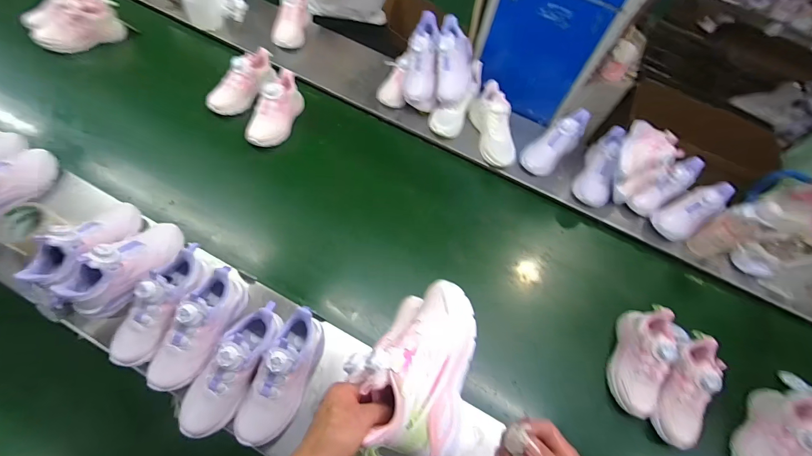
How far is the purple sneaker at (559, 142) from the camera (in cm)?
95.5
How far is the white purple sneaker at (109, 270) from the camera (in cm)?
66.8
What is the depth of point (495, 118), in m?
0.927
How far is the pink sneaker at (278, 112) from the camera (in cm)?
95.1
